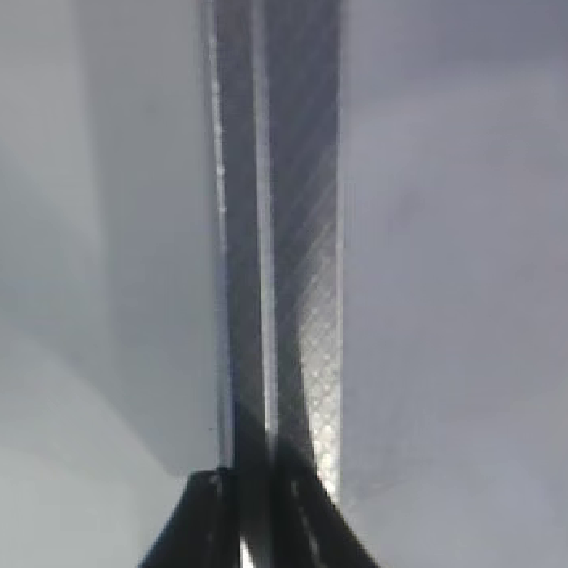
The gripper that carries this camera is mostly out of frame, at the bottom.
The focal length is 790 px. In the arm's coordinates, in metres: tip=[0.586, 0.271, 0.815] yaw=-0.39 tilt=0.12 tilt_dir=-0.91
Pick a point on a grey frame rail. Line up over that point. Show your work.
Grey frame rail: at (280, 206)
Spot straight below the gripper: (244, 478)
Offset right in the image ≈ 0.005 m
Offset up in the image ≈ 0.049 m
Image right, in the arm's axes = (cos(yaw), sin(yaw)) = (cos(-0.39), sin(-0.39)) = (0.925, -0.380)
Image up, in the arm's axes = (-sin(yaw), cos(yaw)) = (0.380, 0.925)
Move = offset right × image right + offset up × image up = 0.005 × (0.925, -0.380) + 0.049 × (0.380, 0.925) = (0.023, 0.043) m
New position = tip + move = (0.586, 0.271) + (0.023, 0.043) = (0.609, 0.314) m
Length of the move = √(0.023² + 0.043²) = 0.049 m
Lined up before moving (within 0.02 m)? 0.049 ≥ 0.02, so no
